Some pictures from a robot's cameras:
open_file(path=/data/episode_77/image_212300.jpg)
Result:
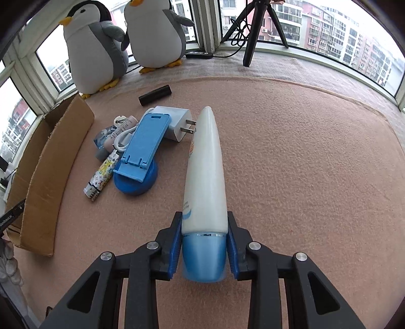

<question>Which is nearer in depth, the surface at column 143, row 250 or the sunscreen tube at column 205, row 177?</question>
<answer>the surface at column 143, row 250</answer>
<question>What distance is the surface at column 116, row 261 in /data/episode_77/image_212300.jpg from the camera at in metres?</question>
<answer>around 0.066 m</answer>
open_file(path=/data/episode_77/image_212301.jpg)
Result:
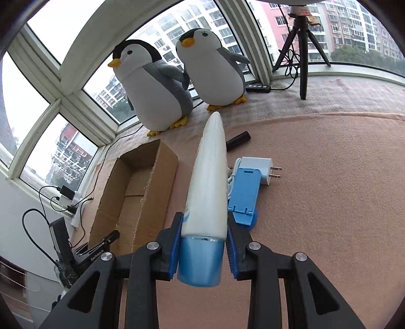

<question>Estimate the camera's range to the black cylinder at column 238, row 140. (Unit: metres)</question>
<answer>around 0.271 m</answer>
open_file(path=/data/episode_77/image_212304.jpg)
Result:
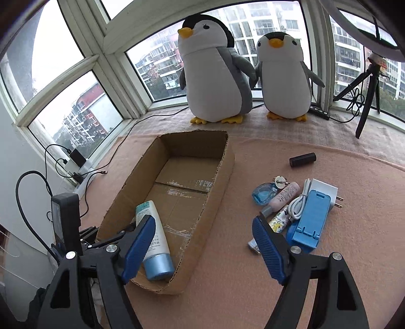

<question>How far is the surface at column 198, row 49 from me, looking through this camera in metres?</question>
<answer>around 0.265 m</answer>
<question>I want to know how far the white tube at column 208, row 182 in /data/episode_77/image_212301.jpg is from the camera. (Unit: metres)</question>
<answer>around 0.110 m</answer>
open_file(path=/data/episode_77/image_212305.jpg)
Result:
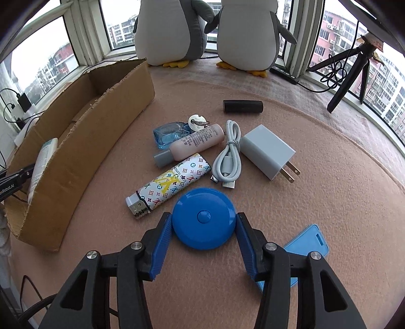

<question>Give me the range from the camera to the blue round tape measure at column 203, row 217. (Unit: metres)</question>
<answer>around 0.110 m</answer>
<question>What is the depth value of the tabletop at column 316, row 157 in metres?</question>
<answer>around 0.154 m</answer>
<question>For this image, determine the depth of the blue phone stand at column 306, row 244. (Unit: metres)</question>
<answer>around 0.106 m</answer>
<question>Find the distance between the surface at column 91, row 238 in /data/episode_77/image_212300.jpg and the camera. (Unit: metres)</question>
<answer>around 0.130 m</answer>
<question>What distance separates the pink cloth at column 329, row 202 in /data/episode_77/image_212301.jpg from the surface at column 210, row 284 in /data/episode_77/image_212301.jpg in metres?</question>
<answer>around 0.184 m</answer>
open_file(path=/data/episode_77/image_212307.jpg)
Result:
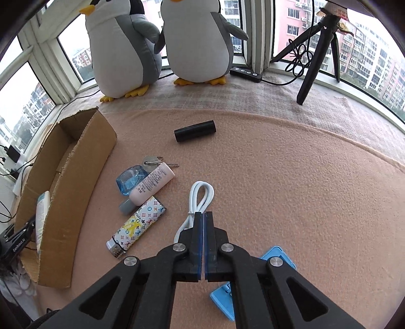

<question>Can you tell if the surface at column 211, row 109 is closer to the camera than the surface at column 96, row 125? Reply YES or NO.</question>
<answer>NO</answer>
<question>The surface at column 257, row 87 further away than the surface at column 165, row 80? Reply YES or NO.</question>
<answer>NO</answer>
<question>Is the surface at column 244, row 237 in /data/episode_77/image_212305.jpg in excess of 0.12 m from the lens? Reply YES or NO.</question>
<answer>NO</answer>
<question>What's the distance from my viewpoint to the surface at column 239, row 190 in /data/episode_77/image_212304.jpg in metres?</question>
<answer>around 0.254 m</answer>
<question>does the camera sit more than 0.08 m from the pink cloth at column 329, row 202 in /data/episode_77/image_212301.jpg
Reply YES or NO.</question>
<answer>YES</answer>
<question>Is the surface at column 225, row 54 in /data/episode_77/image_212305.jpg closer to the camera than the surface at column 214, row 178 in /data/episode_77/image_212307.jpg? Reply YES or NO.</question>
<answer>NO</answer>
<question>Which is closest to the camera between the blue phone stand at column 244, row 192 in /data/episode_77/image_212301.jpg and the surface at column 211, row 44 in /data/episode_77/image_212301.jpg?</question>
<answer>the blue phone stand at column 244, row 192 in /data/episode_77/image_212301.jpg</answer>
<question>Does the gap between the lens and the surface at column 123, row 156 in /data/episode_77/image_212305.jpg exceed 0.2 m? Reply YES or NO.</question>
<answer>NO</answer>
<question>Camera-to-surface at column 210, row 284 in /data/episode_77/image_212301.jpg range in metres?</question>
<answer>around 0.077 m</answer>
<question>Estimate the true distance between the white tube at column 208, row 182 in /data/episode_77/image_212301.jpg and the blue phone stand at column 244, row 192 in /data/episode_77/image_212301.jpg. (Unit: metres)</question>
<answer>around 0.108 m</answer>
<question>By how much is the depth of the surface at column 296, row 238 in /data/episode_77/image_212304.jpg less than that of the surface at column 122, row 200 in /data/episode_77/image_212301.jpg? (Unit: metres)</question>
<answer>0.195 m</answer>
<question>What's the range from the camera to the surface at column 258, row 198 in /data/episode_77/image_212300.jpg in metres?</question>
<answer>around 0.131 m</answer>
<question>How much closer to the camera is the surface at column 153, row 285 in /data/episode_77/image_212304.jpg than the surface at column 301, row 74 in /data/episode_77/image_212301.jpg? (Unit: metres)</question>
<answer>0.070 m</answer>
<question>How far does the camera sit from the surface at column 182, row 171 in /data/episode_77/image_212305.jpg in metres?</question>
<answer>around 0.137 m</answer>
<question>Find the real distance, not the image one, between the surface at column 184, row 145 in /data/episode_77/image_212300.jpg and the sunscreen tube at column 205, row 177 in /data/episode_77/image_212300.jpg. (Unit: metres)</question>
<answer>around 0.071 m</answer>
